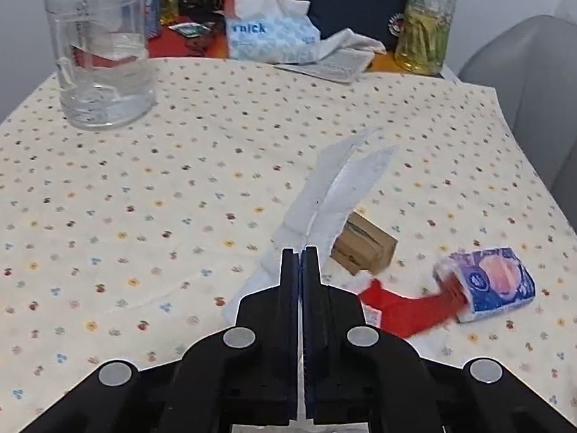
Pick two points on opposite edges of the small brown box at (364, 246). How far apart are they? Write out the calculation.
Real size ≈ 4.0 cm
Opposite edges: (348, 271), (378, 227)
Size in pixels = √((378 - 348)² + (271 - 227)²) = 53 px
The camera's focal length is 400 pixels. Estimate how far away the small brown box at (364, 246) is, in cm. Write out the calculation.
Distance from the camera = focal length × real size / size in pixels = 400 × 4.0 / 53 = 30.2 cm
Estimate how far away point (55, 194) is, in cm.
32.5
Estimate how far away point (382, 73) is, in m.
0.581
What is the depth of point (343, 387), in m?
0.068
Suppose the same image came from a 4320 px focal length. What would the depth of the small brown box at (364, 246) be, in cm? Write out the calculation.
Distance from the camera = focal length × real size / size in pixels = 4320 × 4.0 / 53 = 326.0 cm
